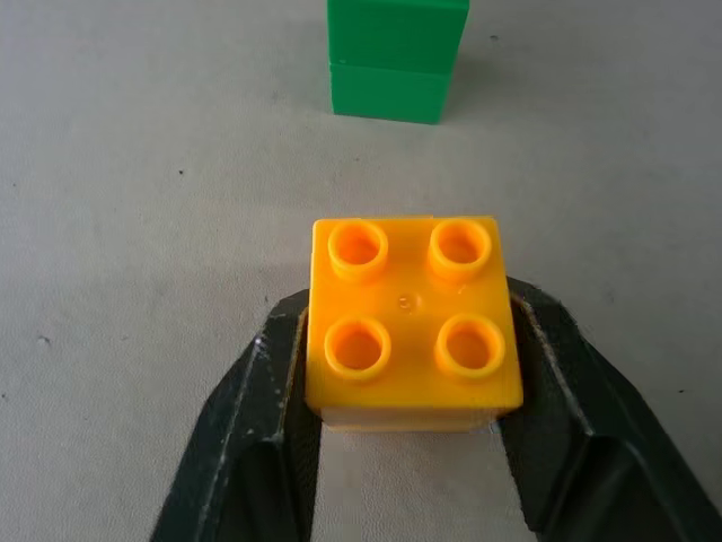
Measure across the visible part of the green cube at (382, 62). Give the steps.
Physical size ≈ 3.2 cm
Edge pixels: (329, 62), (455, 62)
Size in the image = 455 − 329 = 126 px
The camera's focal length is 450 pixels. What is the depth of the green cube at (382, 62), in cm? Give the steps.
Depth = focal length × physical size ÷ size in the image = 450 × 3.2 ÷ 126 = 11.4 cm
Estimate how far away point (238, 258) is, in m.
0.118
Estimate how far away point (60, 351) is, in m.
0.110
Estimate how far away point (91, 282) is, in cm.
11.6
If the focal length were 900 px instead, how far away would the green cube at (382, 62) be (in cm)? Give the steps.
Depth = focal length × physical size ÷ size in the image = 900 × 3.2 ÷ 126 = 22.9 cm
